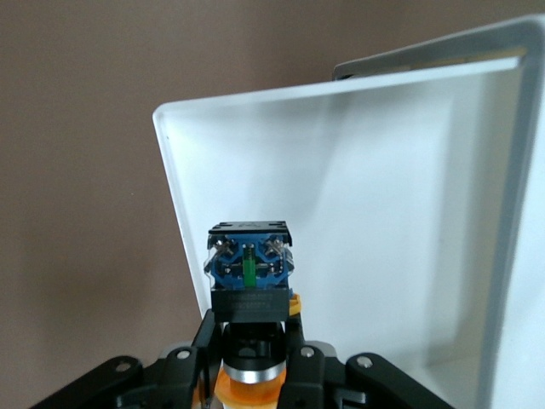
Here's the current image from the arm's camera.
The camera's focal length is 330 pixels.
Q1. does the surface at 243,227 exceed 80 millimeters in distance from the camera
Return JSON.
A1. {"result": true}

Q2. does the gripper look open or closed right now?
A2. it looks closed around a black and blue part.

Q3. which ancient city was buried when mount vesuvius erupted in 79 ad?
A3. pompeii was buried by the eruption, along with nearby herculaneum.

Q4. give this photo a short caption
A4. black gripper near a white bin

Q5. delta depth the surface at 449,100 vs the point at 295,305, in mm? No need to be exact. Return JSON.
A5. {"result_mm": 58}

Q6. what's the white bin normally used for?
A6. it's normally used for holding or sorting things.

